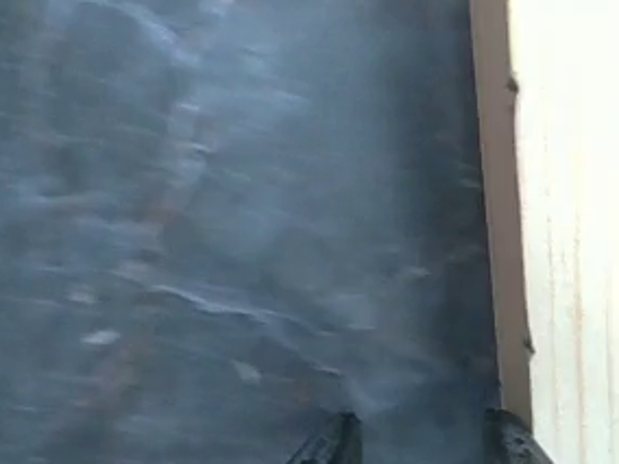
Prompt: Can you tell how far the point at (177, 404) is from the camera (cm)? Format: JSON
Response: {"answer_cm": 14.4}

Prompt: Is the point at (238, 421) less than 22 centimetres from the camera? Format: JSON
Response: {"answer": true}

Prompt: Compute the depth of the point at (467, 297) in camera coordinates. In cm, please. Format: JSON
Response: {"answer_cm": 14.1}

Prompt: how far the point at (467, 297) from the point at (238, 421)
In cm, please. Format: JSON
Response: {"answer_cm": 4.0}

